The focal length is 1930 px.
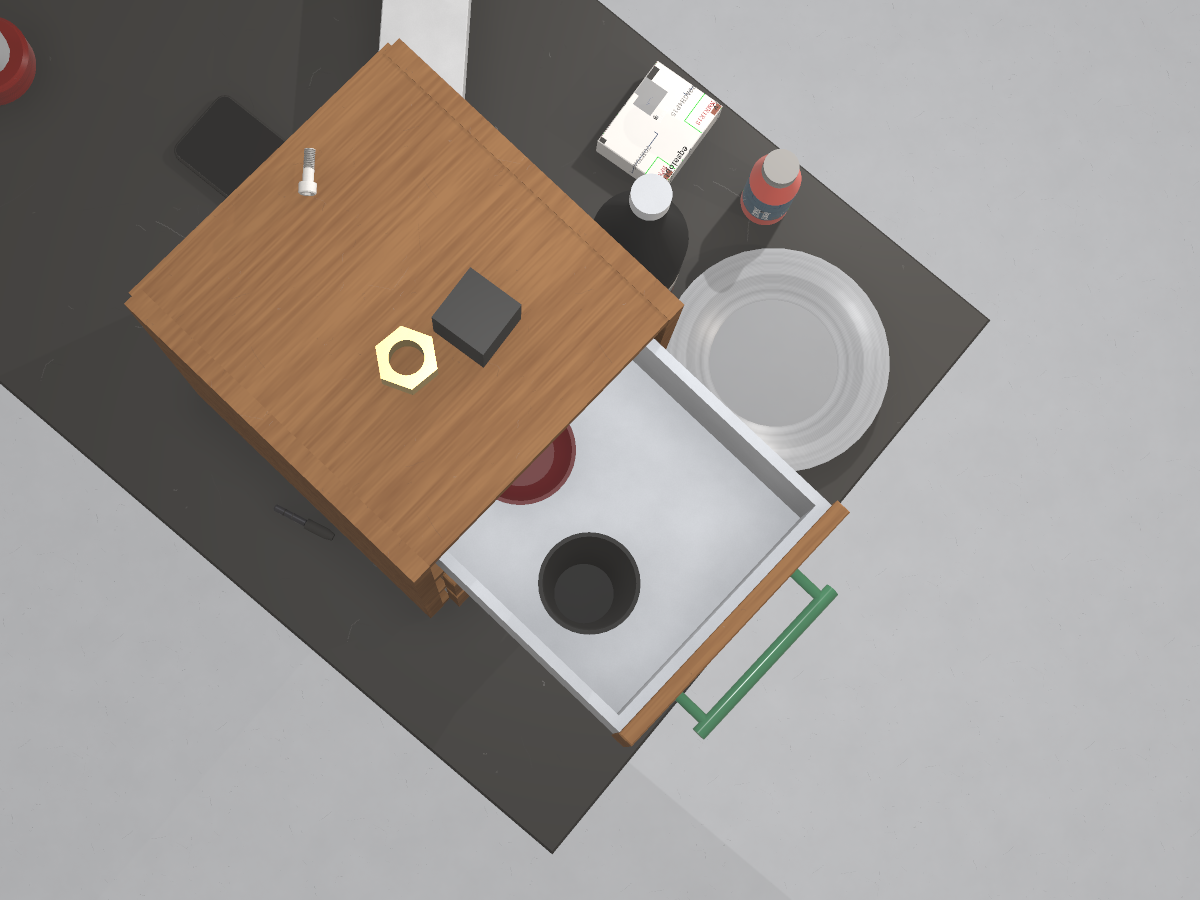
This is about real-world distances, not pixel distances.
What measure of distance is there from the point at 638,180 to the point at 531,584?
30.1 centimetres

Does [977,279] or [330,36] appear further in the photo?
[977,279]

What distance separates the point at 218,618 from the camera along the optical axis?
2.471 meters

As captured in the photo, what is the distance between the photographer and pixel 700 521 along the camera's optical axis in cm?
141.5

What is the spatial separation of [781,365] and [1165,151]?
3.923 feet

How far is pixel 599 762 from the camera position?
1612mm

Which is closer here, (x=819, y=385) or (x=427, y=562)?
(x=427, y=562)

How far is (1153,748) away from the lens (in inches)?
98.75

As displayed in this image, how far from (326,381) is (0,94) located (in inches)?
20.97

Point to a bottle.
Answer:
[771, 187]

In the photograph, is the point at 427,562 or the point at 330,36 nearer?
the point at 427,562

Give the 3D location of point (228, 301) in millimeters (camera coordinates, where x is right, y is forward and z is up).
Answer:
(-253, 1317, 101)

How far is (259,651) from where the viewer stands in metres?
2.468

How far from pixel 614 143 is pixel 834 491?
355 mm

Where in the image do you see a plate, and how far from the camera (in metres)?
(786, 350), 1.672 metres

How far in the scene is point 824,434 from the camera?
1.653 meters

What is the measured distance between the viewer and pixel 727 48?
262.9 cm

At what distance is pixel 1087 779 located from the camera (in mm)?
2497

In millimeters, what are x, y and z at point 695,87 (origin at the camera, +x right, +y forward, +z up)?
(83, 1679, 315)
